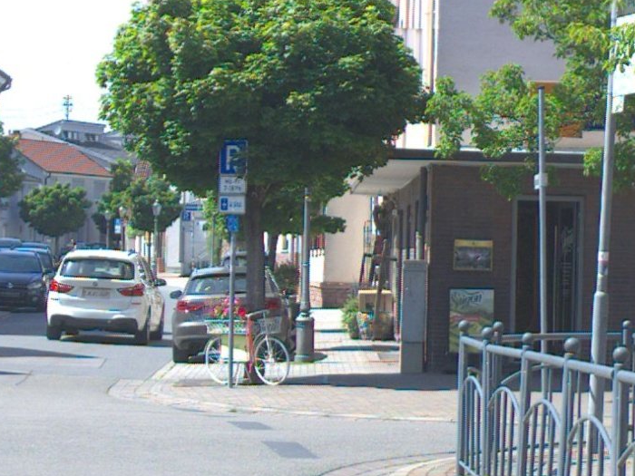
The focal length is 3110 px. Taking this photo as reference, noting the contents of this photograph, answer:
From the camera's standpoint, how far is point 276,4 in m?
38.6

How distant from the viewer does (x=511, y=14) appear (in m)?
40.8

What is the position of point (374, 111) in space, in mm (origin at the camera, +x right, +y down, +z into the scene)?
(679, -1521, 37573)

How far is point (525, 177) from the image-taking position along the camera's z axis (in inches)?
1416

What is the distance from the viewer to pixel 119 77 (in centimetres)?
3896

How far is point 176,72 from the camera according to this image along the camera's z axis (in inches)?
1533

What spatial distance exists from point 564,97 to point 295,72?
15.0ft

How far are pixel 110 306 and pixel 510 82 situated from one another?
1454cm

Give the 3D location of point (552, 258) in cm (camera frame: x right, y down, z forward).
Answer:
(336, 30, 4450)

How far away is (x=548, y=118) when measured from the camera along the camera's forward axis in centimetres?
3612

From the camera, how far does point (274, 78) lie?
123 ft

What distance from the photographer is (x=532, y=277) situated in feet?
134

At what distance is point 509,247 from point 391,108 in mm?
3957

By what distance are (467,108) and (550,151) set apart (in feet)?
15.4

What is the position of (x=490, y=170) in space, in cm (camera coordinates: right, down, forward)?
(226, -89, 4083)

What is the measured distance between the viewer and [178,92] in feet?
126
